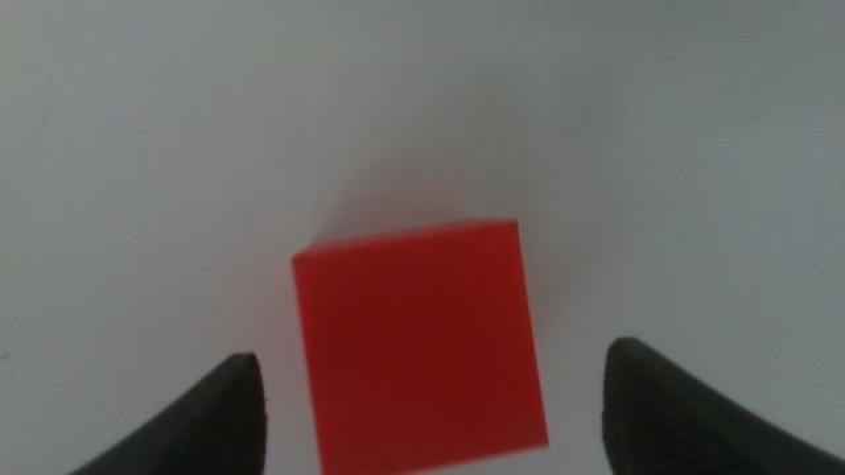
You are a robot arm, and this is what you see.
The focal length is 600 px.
[request] Where in the image can you see the red cube? If something is missing from the image, reply skip.
[reply] (421, 345)
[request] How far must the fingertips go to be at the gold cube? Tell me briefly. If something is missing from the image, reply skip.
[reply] skip
